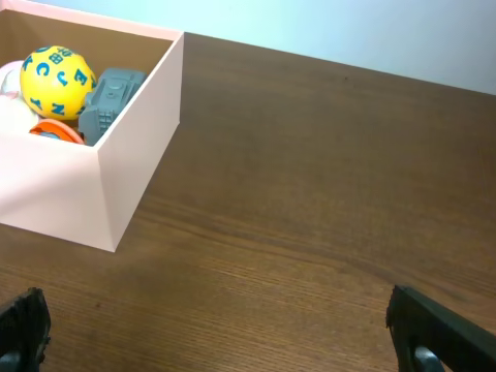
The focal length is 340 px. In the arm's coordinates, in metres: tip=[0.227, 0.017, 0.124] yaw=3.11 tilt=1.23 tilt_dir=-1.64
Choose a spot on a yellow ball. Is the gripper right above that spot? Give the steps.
Yellow ball: pixel (58, 78)
Going straight down, the gripper lands: below the picture
Error right in the picture ≈ -0.125 m
Error up in the picture ≈ 0.221 m
Picture right, in the arm's axes = (cos(yaw), sin(yaw)) = (cos(3.11), sin(3.11)) = (-1.000, 0.032)
Picture up, in the arm's axes = (-sin(yaw), cos(yaw)) = (-0.032, -1.000)
Move = error right × picture right + error up × picture up = -0.125 × (-1.000, 0.032) + 0.221 × (-0.032, -1.000) = (0.118, -0.225) m
Goal = tip + move = (0.227, 0.017) + (0.118, -0.225) = (0.345, -0.208) m
Length of the move = √(0.118² + (-0.225)²) = 0.254 m
Lined up (within 0.02 m)? 0.254 ≥ 0.02, so no
